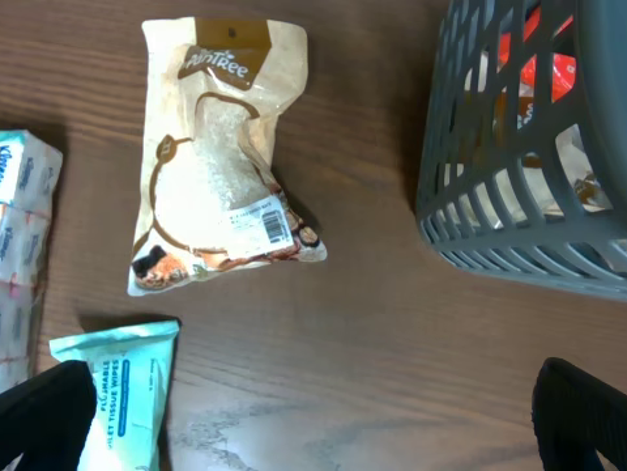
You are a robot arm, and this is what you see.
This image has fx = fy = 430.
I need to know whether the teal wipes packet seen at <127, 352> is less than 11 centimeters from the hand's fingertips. no
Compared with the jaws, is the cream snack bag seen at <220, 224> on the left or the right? left
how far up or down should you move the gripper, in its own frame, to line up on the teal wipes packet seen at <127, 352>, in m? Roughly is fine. down by 0.13 meters
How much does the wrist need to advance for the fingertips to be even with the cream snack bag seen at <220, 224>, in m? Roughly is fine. 0.22 meters
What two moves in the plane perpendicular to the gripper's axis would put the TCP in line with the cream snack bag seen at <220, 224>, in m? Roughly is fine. left by 0.06 meters; down by 0.06 meters
